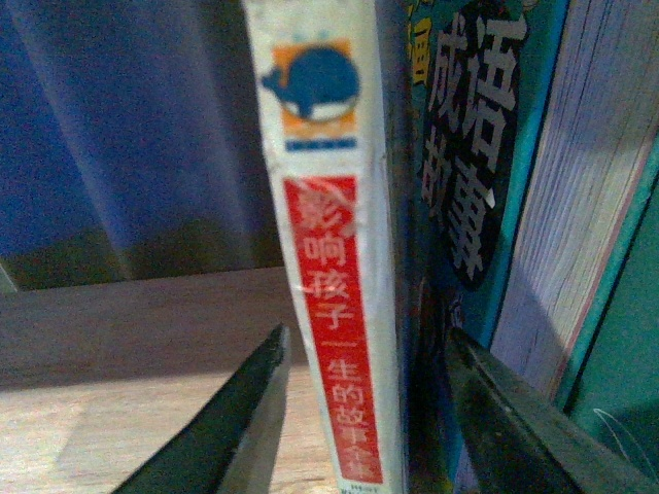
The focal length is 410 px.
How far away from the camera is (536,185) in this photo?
0.108 metres

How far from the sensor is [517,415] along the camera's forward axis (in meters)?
0.070

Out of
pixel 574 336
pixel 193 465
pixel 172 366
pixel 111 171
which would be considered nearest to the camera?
pixel 193 465

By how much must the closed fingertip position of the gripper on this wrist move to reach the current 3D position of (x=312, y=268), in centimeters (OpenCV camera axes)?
(-1.2, -1.9, -3.2)

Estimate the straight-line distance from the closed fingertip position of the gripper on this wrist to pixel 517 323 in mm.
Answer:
62

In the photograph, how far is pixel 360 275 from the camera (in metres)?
0.069

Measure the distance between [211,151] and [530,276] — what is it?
33.4cm

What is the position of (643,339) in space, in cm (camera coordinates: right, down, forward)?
(9.3, 2.5, 12.0)

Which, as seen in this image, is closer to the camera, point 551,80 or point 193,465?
point 193,465

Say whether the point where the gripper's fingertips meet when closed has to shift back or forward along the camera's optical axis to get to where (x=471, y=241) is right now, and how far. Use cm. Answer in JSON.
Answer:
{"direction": "forward", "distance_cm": 4.0}

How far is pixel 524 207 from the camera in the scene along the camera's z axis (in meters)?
0.111

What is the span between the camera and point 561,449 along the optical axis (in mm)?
63

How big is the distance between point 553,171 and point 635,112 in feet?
0.073

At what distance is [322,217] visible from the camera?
64mm

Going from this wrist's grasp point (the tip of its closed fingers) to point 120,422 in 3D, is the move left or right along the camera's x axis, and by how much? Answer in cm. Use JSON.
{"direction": "left", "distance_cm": 14.0}

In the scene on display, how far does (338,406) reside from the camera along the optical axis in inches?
3.40

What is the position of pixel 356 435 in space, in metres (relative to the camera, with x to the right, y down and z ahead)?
(0.006, 0.040, 0.091)

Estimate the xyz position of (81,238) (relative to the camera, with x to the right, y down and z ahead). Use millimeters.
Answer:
(-265, -16, 437)

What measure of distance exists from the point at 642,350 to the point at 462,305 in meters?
0.054

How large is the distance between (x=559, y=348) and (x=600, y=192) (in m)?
0.057

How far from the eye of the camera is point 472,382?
0.281 ft

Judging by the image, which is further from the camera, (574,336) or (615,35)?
(574,336)

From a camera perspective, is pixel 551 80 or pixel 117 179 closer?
pixel 551 80

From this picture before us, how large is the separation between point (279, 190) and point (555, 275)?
0.100 m

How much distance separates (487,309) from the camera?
0.130 m

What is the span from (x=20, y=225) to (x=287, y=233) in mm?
484

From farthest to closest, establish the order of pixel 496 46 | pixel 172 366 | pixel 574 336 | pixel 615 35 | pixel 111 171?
pixel 111 171, pixel 172 366, pixel 574 336, pixel 496 46, pixel 615 35
